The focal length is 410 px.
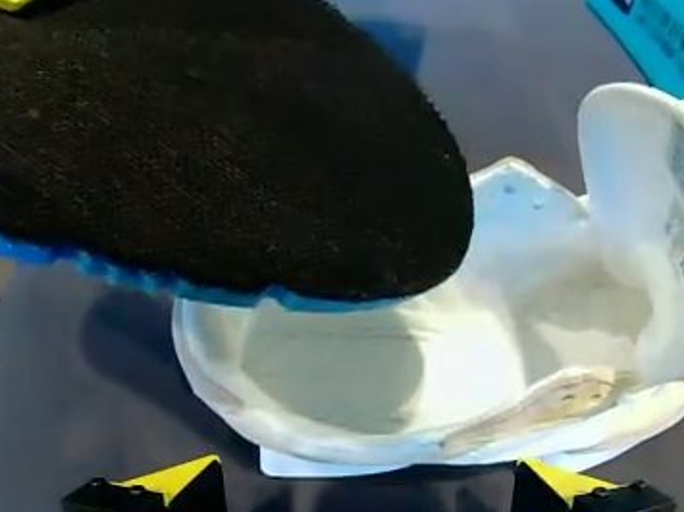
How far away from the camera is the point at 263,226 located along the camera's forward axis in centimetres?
4.9

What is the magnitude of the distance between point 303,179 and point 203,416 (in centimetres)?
19.3

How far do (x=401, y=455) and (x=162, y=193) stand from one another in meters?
0.102

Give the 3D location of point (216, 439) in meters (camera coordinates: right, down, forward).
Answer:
(-0.070, 0.097, 0.197)

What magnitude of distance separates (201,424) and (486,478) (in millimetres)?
157

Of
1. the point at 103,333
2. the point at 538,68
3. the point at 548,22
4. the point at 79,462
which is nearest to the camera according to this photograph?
the point at 79,462

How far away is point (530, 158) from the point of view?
27.7 cm

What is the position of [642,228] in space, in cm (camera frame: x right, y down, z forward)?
(9.6, -1.3, 10.5)

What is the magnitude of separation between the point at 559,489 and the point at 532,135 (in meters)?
0.284

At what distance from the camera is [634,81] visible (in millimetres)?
333

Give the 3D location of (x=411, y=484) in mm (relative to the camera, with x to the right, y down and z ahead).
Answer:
(34, 113, 176)

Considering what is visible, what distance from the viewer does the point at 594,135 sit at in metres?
0.098

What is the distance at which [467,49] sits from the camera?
36.1 cm

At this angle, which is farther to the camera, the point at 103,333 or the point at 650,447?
the point at 103,333

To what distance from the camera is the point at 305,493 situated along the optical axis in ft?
0.586

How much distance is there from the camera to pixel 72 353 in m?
0.233

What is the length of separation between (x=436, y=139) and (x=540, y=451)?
13.0cm

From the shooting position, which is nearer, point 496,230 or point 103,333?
point 496,230

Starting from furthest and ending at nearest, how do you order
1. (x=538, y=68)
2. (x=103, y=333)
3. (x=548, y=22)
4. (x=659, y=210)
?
(x=548, y=22) > (x=538, y=68) > (x=103, y=333) > (x=659, y=210)

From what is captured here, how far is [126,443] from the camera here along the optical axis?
19.9 cm

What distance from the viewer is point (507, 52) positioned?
356 mm

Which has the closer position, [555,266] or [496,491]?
[555,266]

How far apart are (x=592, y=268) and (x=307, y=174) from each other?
0.437 ft
